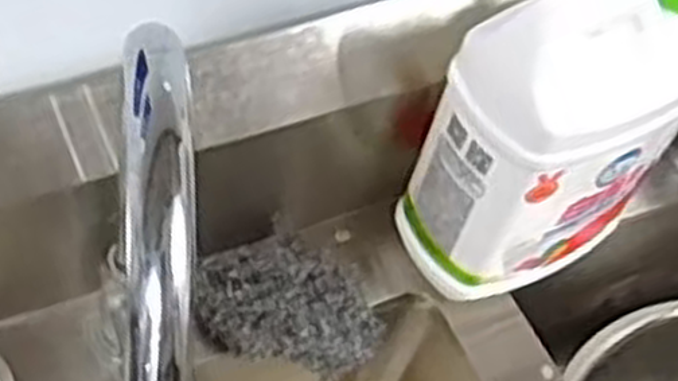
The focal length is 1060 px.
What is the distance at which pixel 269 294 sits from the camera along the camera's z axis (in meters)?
0.67

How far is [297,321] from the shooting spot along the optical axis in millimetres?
668

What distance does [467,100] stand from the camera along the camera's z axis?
0.59 meters

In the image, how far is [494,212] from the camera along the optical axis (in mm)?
619

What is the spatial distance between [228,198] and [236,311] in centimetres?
7.2

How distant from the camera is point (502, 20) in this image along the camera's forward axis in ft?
1.82

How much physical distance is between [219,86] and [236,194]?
104mm

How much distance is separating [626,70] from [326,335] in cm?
23.8

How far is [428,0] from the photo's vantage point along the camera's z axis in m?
0.80

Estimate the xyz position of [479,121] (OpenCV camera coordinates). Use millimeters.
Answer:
(74, -36, 591)

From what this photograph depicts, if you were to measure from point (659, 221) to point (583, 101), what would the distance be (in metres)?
0.30

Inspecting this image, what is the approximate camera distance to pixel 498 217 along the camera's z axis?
621 mm

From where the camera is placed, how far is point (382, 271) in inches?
29.57

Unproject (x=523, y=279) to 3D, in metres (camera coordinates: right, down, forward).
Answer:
(0.116, 0.057, 0.692)

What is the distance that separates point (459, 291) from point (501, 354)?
5.3 centimetres

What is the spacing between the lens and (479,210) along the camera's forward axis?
0.63 meters

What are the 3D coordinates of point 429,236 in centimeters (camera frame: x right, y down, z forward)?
(5.6, 2.9, 67.6)

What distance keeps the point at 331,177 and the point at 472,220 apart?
0.15 metres
